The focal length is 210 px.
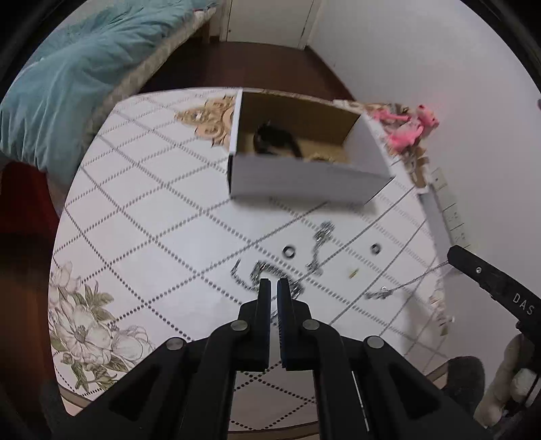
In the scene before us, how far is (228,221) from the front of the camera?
217 millimetres

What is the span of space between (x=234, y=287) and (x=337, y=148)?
255 millimetres

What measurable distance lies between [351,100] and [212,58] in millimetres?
1156

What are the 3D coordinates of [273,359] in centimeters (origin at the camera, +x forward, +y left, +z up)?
(17.0, -0.2, -12.3)

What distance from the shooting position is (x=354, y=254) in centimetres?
23.2

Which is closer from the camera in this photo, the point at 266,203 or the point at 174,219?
the point at 174,219

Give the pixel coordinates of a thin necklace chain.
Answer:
(406, 282)

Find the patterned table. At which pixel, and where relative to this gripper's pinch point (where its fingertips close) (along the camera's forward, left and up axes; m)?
(142, 210), offset (0.070, 0.145, 0.057)

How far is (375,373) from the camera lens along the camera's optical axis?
0.043 metres

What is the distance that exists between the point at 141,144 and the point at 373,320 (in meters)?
0.378

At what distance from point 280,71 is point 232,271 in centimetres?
164.8

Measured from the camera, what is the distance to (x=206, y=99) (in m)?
0.296

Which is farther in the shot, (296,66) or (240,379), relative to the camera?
(296,66)

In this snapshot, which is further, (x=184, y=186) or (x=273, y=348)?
(x=184, y=186)

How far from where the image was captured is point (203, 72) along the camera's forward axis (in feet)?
3.550

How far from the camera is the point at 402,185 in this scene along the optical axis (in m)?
0.305

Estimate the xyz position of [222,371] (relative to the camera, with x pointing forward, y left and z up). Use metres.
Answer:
(0.046, 0.013, -0.038)

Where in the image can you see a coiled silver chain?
(271, 270)

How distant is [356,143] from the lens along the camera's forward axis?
0.874ft

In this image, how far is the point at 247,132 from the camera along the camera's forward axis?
0.891 ft
